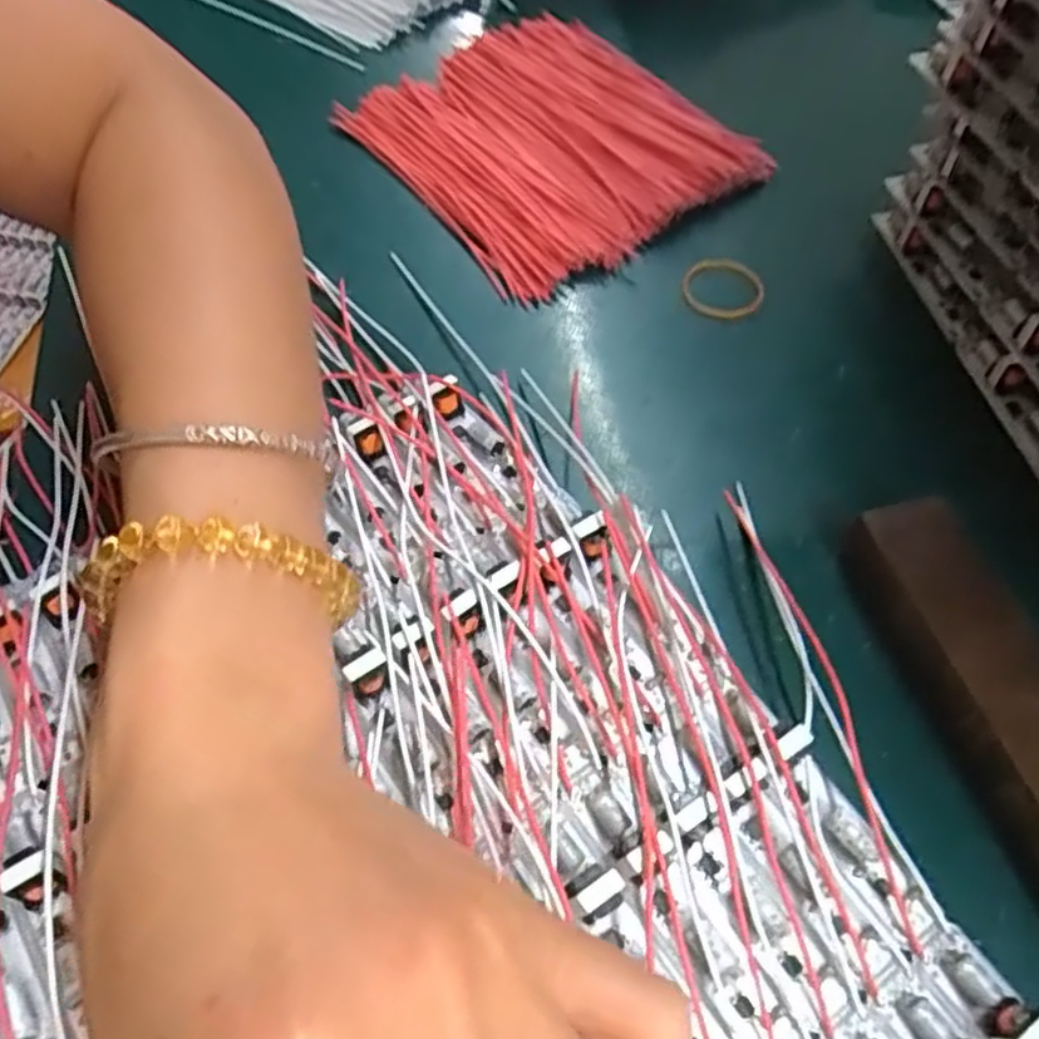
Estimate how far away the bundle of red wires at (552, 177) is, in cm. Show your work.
Endpoints: (332, 116), (774, 167)
Actual size ≈ 19.9 cm
Size in the image = √((774 - 332)² + (167 - 116)²) = 445 px
Focal length ≈ 850 px
Depth = focal length · actual size / size in the image = 850 · 19.9 / 445 = 38.0 cm
